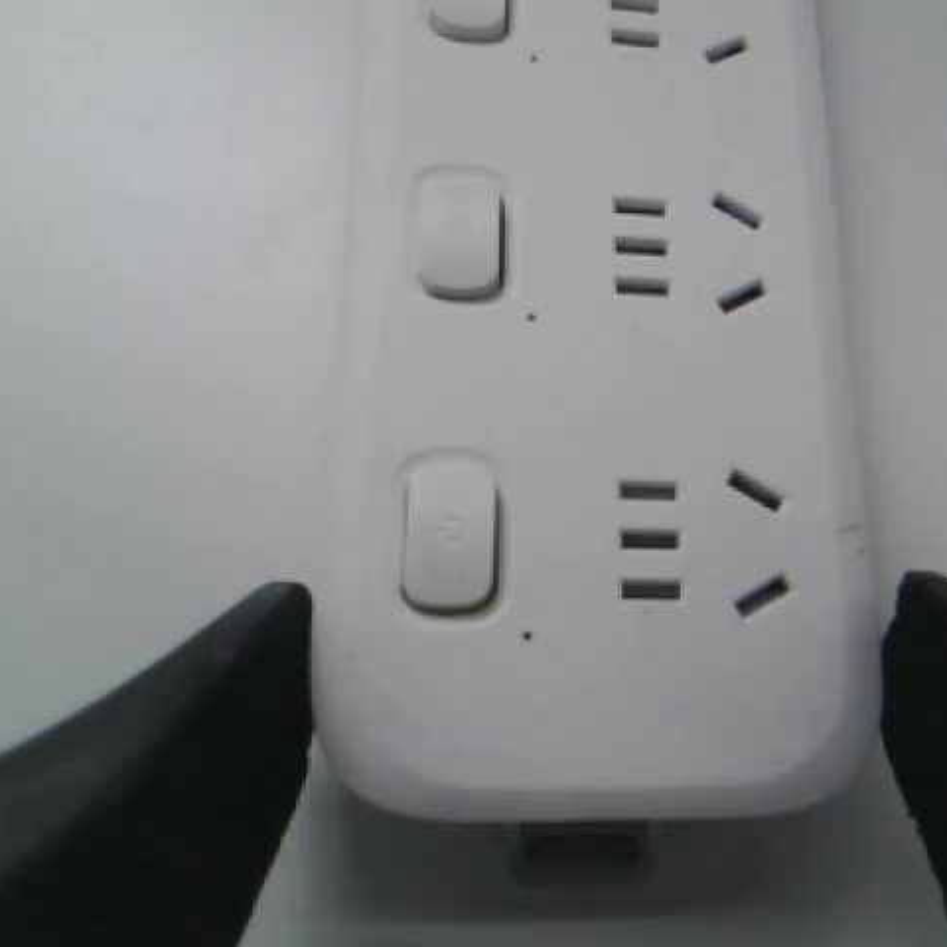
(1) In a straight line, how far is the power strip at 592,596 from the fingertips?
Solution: 12 millimeters
